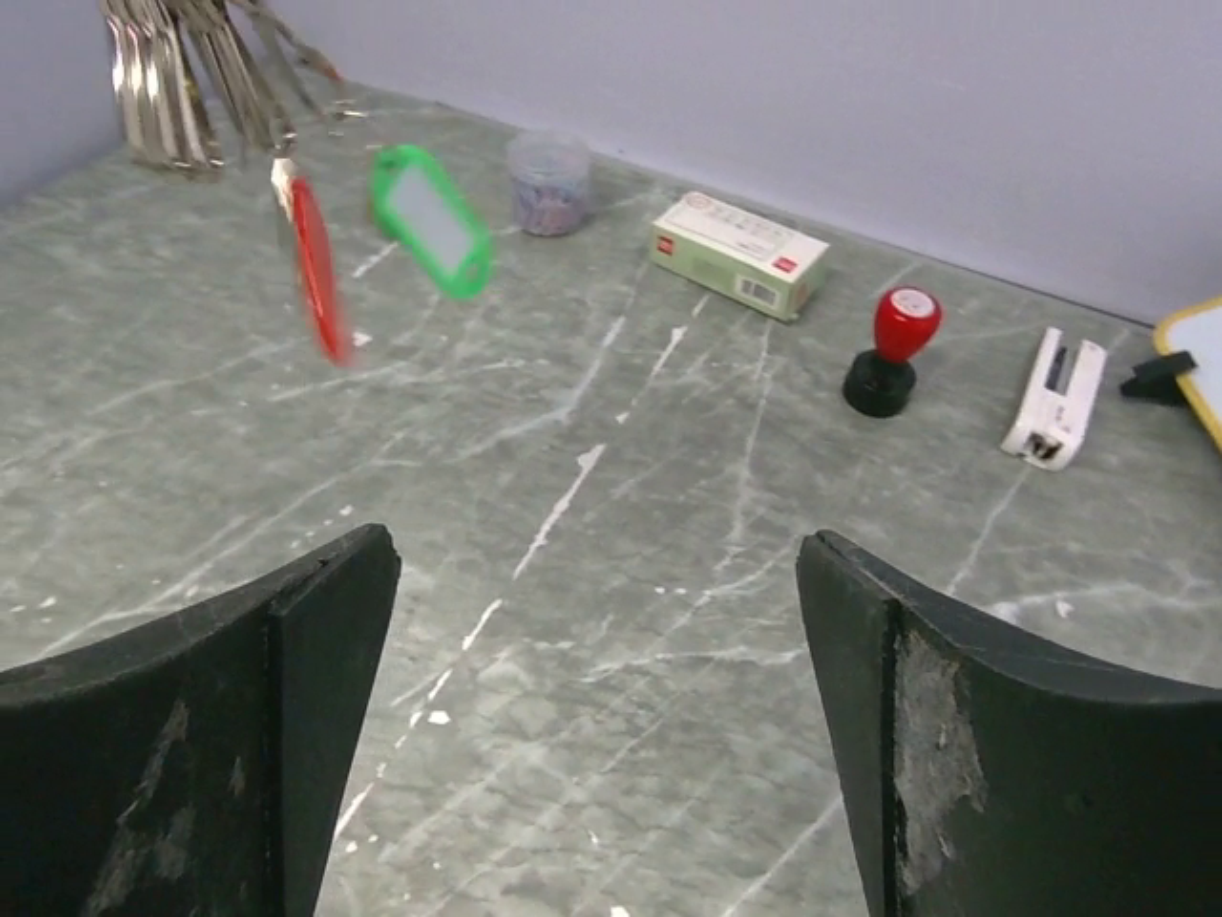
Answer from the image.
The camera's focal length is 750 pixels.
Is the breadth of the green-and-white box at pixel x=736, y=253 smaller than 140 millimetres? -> yep
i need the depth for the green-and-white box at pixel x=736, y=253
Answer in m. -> It's roughly 0.497 metres from the lens.
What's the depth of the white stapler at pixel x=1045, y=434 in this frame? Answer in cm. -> Estimated at 42.4 centimetres.
